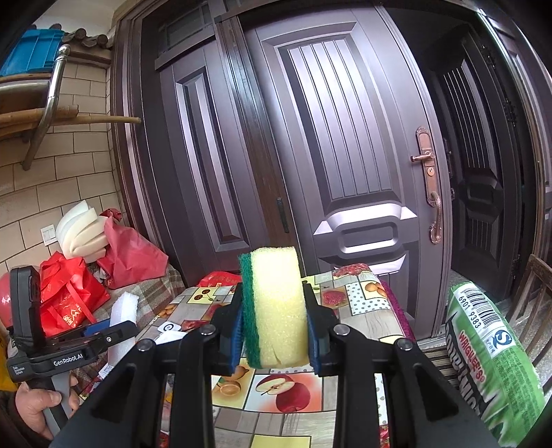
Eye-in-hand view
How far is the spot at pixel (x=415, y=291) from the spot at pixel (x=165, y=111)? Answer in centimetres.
About 173.9 centimetres.
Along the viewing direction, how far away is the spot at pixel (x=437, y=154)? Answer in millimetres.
About 736 millimetres.
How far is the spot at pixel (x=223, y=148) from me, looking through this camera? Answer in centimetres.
About 98.7 centimetres.
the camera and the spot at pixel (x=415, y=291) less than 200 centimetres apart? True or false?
True.
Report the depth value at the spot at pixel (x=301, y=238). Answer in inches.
About 40.1 inches.
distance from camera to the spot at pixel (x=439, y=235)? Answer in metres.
About 0.814 metres.
